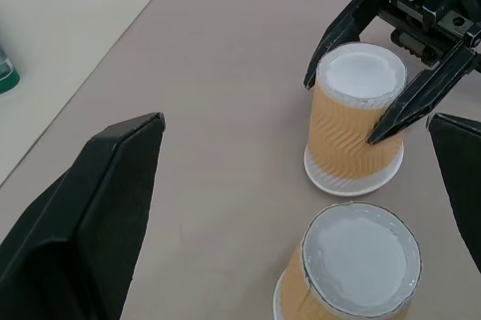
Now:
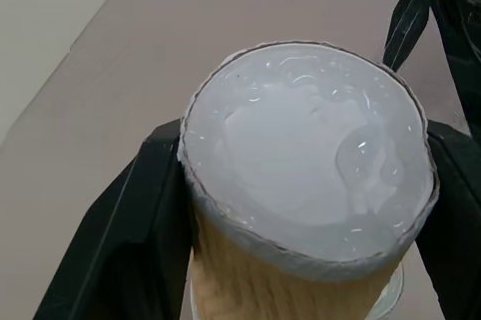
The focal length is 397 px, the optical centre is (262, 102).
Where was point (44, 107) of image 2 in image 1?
[136, 31]
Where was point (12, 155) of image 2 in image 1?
[111, 63]
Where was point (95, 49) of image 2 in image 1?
out of view
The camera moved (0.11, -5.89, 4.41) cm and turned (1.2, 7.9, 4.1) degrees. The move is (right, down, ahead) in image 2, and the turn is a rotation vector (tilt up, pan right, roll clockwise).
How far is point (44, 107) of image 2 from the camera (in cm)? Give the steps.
Same point in image 1: (136, 31)
Lens distortion: small
Corrected for the turn = (136, 31) rotated by (-1.2, -7.9, -4.1) degrees = (68, 47)
Shift in y = 47 - 107 = -60 px
Pixels from centre = 47 - 102 = -55 px
Depth = (focal length × move down - pixels from centre × move ahead) / shift = (397 × (-5.89) - (-55) × 4.41) / (-60) = (-2338.33 - (-242.55)) / (-60) = -2095.78 / (-60) = 34.9 cm
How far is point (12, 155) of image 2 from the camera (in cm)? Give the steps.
Same point in image 1: (111, 63)
Lens distortion: small
Corrected for the turn = (111, 63) rotated by (-1.2, -7.9, -4.1) degrees = (42, 83)
Shift in y = 83 - 155 = -72 px
Pixels from centre = 83 - 102 = -19 px
Depth = (focal length × move down - pixels from centre × move ahead) / shift = (397 × (-5.89) - (-19) × 4.41) / (-72) = (-2338.33 - (-83.79)) / (-72) = -2254.54 / (-72) = 31.3 cm
